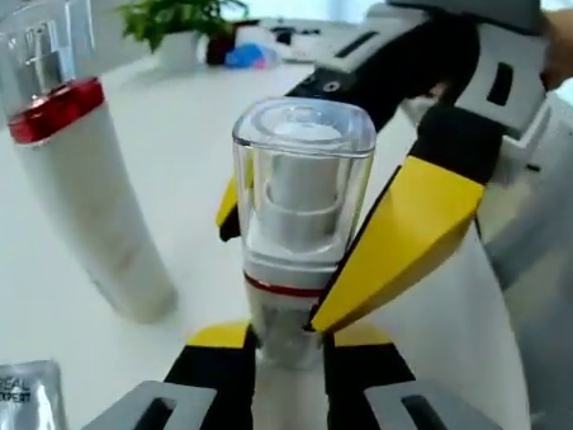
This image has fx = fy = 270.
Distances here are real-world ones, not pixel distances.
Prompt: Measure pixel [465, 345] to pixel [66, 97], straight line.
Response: Best guess: 237 millimetres.

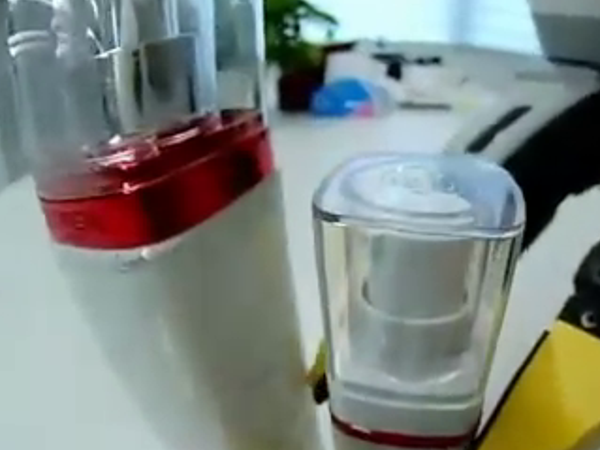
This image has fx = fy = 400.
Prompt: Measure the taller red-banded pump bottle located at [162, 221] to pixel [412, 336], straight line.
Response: Best guess: 42 millimetres.

